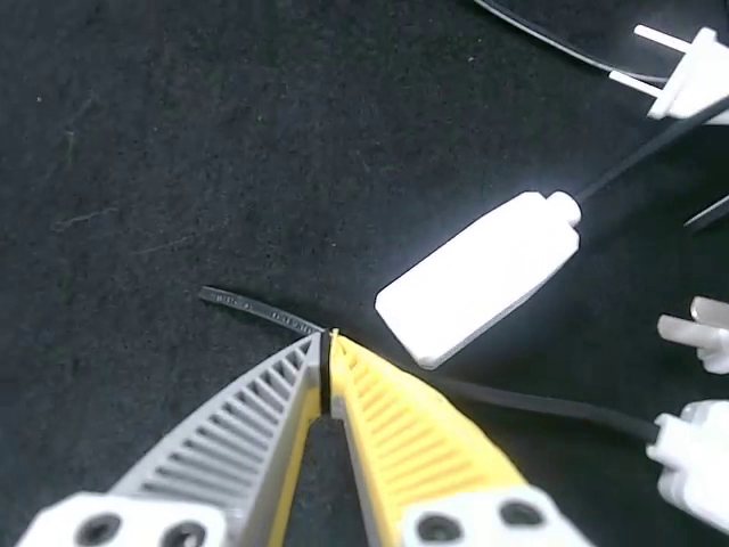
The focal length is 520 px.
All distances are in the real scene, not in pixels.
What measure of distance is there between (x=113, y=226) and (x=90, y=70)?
0.187ft

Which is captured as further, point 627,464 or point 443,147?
point 443,147

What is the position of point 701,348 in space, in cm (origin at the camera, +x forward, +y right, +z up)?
(13.5, 9.0, -2.1)

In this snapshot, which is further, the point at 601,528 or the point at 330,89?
the point at 330,89

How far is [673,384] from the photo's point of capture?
0.14 m

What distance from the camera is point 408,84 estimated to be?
0.17m

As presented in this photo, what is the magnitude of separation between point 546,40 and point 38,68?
0.17 m

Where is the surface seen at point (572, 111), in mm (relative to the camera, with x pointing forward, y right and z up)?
(159, 67, 48)

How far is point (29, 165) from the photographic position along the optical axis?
0.555ft

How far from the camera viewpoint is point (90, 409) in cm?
15.0

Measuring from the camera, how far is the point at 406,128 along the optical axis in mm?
162

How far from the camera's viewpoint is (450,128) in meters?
0.16

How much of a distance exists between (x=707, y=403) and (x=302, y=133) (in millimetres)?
133

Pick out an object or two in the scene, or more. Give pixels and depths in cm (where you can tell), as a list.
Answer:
- long white socket [478,279]: 12.2 cm
- thin black cord [245,303]

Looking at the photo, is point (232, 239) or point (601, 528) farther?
point (232, 239)

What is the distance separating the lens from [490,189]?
0.510 feet

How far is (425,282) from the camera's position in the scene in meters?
0.12

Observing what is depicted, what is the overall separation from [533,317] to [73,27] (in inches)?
7.09
